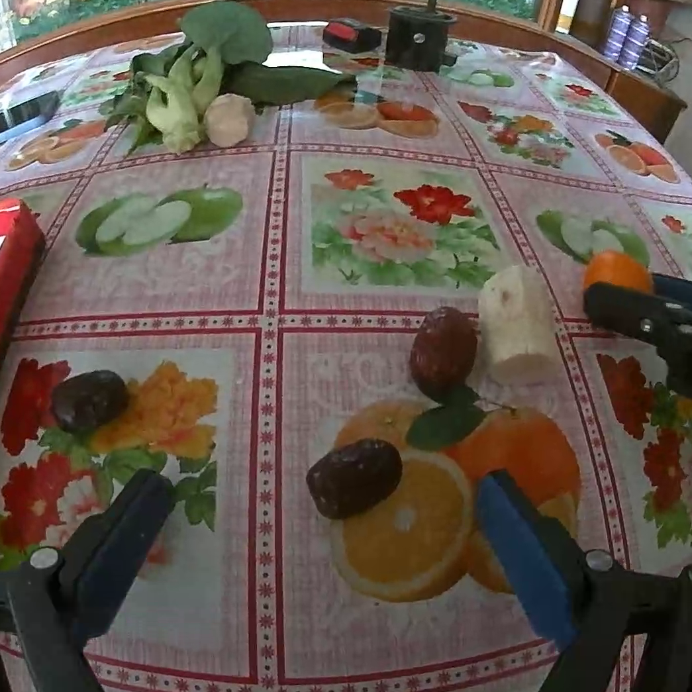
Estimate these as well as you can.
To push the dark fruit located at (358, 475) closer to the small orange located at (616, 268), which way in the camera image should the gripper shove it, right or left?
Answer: right
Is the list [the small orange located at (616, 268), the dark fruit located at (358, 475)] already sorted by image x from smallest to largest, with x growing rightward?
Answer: no
